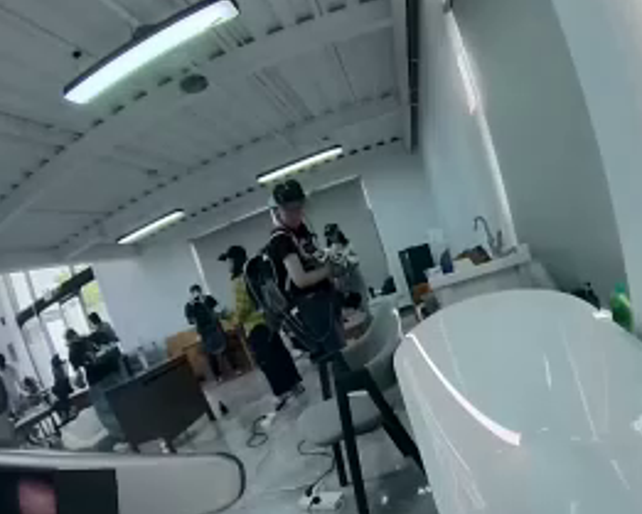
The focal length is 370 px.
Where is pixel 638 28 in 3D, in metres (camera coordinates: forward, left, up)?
(0.589, -0.627, 0.561)

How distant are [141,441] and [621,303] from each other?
3.71 meters

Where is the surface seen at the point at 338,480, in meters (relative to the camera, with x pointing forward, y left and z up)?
(1.577, -0.025, -1.039)

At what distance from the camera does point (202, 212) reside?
226.39 inches

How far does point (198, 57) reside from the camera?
2.97 metres

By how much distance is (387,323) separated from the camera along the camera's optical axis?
1.39 m

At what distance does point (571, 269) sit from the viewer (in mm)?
1447

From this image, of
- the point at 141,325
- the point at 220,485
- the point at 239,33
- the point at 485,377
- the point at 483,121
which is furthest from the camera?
the point at 141,325

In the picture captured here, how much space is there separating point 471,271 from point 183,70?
2.79 meters

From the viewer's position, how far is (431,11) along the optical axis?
2592 mm

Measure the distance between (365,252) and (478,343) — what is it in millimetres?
4336

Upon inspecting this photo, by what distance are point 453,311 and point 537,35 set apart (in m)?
1.20

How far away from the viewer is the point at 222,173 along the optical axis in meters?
5.43

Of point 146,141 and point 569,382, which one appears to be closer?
point 569,382

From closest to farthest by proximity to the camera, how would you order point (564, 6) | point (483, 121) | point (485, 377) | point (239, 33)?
point (564, 6) → point (485, 377) → point (483, 121) → point (239, 33)

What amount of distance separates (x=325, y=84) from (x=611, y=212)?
11.270 feet

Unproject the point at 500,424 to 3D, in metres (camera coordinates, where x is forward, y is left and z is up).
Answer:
(1.093, -0.603, -0.579)

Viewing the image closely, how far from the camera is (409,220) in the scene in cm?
528.9

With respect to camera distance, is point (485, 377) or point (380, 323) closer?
point (485, 377)

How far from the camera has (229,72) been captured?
310.9 centimetres

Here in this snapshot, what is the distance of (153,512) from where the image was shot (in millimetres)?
116

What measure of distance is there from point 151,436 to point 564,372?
11.106ft

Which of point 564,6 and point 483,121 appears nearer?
point 564,6
